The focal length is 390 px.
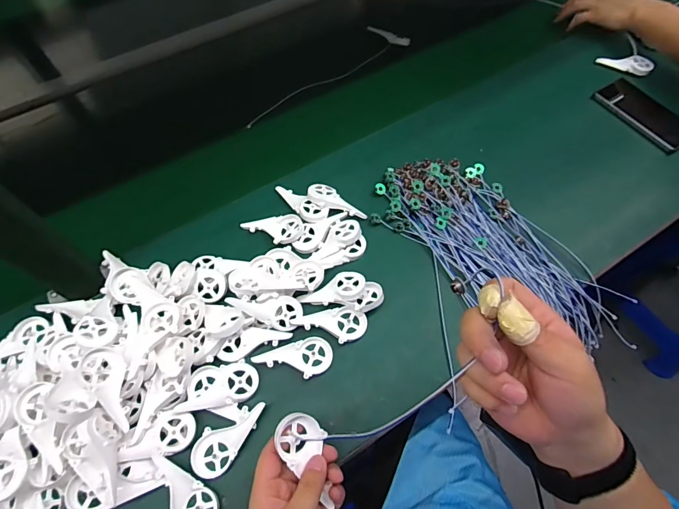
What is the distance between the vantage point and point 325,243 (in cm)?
55.3

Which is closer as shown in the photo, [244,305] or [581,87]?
[244,305]

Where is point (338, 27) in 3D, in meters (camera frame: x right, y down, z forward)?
(-0.004, -0.736, 1.258)

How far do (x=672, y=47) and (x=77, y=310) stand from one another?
3.416 feet

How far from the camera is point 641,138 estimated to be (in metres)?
0.667

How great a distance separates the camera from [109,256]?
21.65 inches

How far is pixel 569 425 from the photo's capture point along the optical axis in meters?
0.255

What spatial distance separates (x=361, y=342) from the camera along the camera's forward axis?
0.487m

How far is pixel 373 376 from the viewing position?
472 mm

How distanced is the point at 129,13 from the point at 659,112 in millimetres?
1339

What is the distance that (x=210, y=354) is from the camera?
46.9 centimetres

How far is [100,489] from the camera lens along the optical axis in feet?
1.253

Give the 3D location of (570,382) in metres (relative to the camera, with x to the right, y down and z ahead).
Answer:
(0.145, 0.080, 0.243)

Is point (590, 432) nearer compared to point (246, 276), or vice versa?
point (590, 432)

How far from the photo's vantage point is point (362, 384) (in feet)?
1.538

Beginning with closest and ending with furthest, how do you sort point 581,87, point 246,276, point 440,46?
1. point 246,276
2. point 581,87
3. point 440,46

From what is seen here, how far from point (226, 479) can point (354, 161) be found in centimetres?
46.8

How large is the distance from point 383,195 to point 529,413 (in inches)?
15.25

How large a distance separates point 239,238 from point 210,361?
18.2cm

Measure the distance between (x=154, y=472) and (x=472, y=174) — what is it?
578 millimetres

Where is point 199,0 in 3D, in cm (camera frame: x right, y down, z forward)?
(-43.3, -78.7, 120.4)

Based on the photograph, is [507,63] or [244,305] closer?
[244,305]

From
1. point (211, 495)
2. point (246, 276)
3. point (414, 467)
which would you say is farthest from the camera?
point (414, 467)
